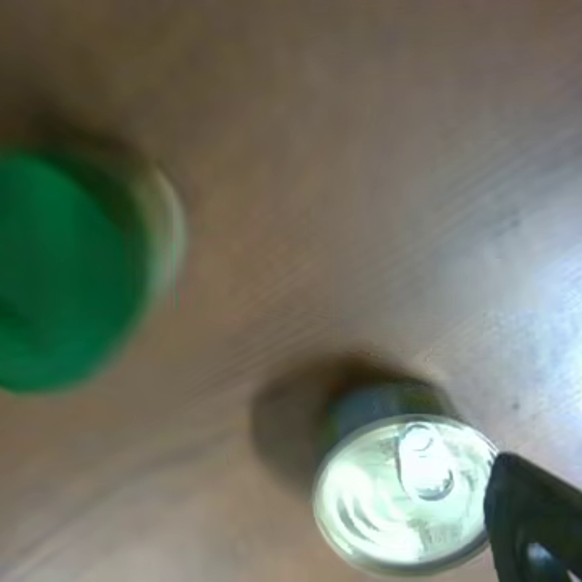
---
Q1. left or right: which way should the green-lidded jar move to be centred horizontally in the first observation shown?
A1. right

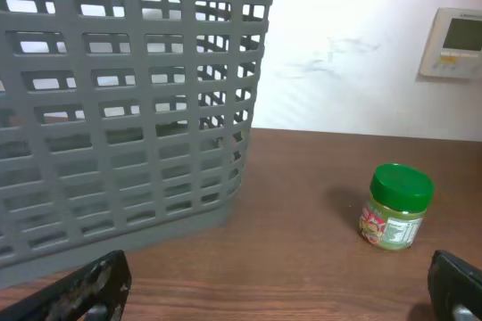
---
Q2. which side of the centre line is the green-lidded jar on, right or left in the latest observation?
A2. right

